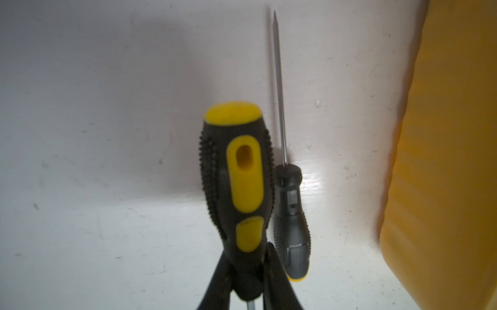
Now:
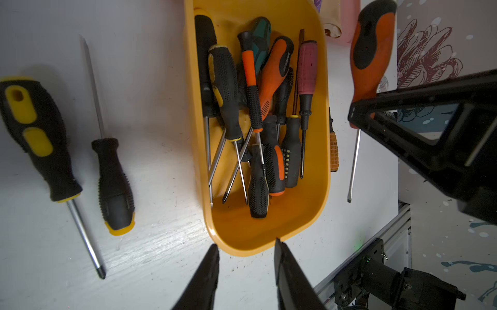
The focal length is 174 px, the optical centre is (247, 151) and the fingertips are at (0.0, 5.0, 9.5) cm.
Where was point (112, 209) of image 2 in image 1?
[292, 260]
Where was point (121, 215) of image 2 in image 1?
[300, 266]
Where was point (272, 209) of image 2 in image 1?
out of view
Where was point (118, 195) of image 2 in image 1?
[299, 247]
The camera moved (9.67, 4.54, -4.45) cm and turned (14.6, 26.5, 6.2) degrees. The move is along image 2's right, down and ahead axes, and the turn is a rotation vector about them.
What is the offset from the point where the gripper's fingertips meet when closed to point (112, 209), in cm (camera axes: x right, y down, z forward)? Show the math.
Same point in image 1: (292, 260)
Lens distortion: small
Without the rotation = (292, 260) rotated by (-14.6, -26.5, -6.2) degrees = (227, 328)
Disparity in y = 328 - 209 = 119 px
Pixels from centre = 328 - 151 = 177 px
Depth = (focal length · move down - pixels from centre · move ahead) / disparity = (174 · 4.54 - 177 · (-4.45)) / 119 = (789.96 - (-787.65)) / 119 = 1577.61 / 119 = 13.3 cm
Right of the camera ≈ -10.3 cm
Down from the camera ≈ 4.2 cm
From the fingertips = (right, down, depth) - fingertips = (-10.3, 4.2, 13.3) - (0.0, 5.0, 9.5) = (-10.3, -0.8, 3.8) cm
Between the fingers? no
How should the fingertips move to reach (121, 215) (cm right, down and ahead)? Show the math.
Same point in image 1: (300, 266)
Lens distortion: small
Without the rotation = (300, 266) rotated by (-14.6, -26.5, -6.2) degrees = (237, 331)
Disparity in x = 237 - 121 = 116 px
Pixels from centre = 237 - 247 = -10 px
Depth = (focal length · move right - pixels from centre · move ahead) / disparity = (174 · 9.67 - (-10) · (-4.45)) / 116 = (1682.58 - 44.5) / 116 = 1638.08 / 116 = 14.1 cm
Right of the camera ≈ -10.2 cm
Down from the camera ≈ 4.8 cm
From the fingertips = (right, down, depth) - fingertips = (-10.2, 4.8, 14.1) - (0.0, 5.0, 9.5) = (-10.2, -0.2, 4.6) cm
Between the fingers? no
